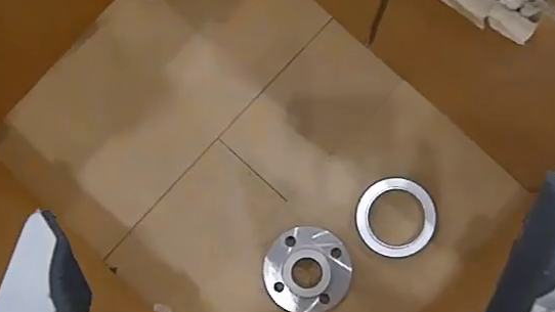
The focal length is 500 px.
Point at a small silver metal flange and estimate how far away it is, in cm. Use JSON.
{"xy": [307, 263], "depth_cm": 32.3}
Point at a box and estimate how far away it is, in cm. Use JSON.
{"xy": [153, 27], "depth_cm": 33.2}
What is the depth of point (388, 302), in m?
0.32
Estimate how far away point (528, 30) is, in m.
0.18
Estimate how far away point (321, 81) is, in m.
0.33
